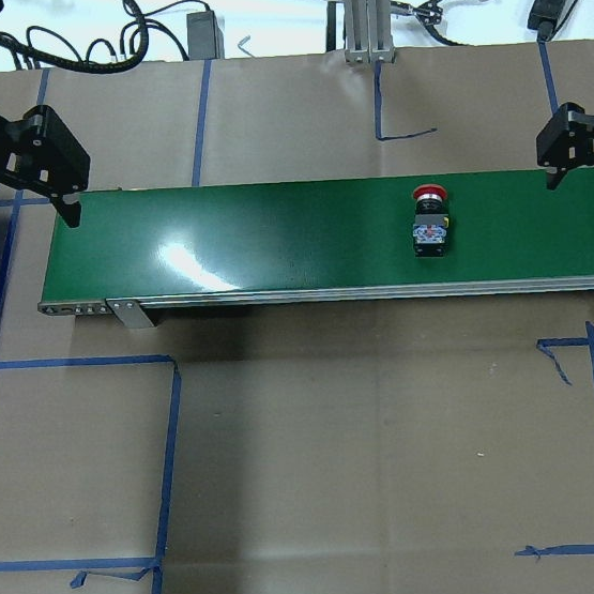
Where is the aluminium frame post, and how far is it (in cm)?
(366, 0), 97.4 cm
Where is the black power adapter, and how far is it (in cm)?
(204, 33), 120.9 cm
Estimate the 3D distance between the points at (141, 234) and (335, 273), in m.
0.242
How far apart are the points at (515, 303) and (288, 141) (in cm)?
38.9
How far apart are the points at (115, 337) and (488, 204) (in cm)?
47.7
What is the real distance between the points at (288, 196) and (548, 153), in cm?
35.5
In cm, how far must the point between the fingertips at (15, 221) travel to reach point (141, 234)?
32.1
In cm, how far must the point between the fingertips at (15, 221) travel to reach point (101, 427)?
34.7
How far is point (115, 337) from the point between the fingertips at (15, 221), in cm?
34.9
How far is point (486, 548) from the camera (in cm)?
78.5
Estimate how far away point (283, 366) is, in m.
0.878
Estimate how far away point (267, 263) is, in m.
0.864
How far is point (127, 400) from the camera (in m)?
0.873
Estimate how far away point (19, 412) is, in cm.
87.6
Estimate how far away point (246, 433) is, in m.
0.852
